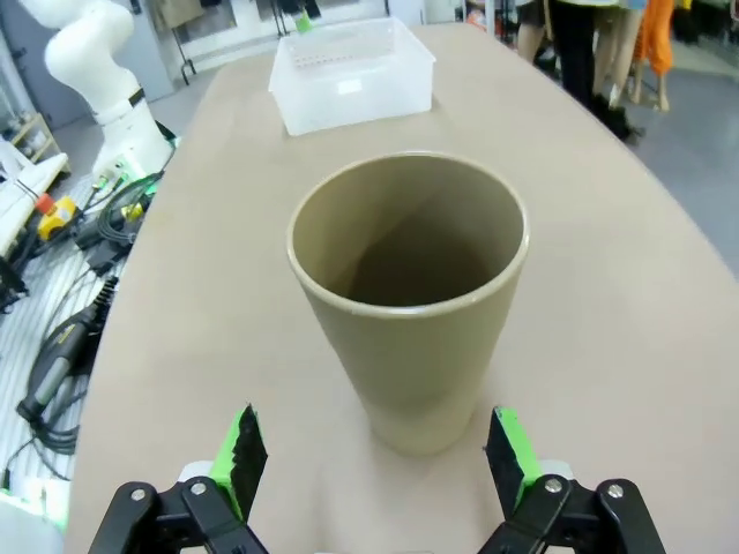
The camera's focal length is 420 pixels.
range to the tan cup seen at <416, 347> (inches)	5.3
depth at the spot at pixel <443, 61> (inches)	25.2
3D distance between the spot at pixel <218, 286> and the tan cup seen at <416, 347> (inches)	10.8
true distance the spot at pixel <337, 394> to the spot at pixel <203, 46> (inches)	158.6
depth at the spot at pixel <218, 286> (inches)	14.2
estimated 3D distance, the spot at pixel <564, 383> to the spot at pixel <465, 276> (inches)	4.8
